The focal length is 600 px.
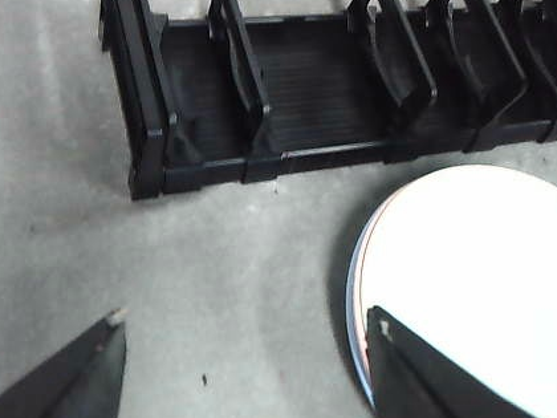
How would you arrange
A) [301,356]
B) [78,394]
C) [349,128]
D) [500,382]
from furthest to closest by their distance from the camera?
[349,128]
[500,382]
[301,356]
[78,394]

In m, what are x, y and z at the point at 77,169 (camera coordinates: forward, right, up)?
(0.349, -0.118, 0.023)

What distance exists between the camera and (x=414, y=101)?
1.228ft

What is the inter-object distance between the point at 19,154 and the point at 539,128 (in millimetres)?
358

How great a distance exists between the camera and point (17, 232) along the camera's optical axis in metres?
0.324

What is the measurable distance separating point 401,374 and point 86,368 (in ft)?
0.166

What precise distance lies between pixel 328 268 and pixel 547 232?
5.97 inches

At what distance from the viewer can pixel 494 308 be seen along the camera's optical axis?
15.44 inches

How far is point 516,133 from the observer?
0.445 metres

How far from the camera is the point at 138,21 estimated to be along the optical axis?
31.0 cm

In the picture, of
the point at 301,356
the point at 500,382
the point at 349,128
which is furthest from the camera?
the point at 349,128

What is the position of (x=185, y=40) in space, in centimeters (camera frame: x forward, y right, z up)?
(39.7, -6.3, 11.3)

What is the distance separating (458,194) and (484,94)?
74 mm

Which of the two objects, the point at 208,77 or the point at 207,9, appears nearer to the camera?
the point at 208,77

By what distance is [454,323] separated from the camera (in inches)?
14.87

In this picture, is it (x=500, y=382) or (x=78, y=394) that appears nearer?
(x=78, y=394)

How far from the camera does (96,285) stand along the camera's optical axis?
1.072 ft

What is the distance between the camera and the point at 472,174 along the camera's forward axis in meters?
0.395

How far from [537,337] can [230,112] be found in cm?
24.0

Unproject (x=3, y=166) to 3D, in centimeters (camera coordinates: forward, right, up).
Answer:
(33.6, -15.6, 2.4)

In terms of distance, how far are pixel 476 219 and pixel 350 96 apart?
0.120m

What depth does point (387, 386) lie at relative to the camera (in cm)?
10.7

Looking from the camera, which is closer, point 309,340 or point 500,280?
point 309,340
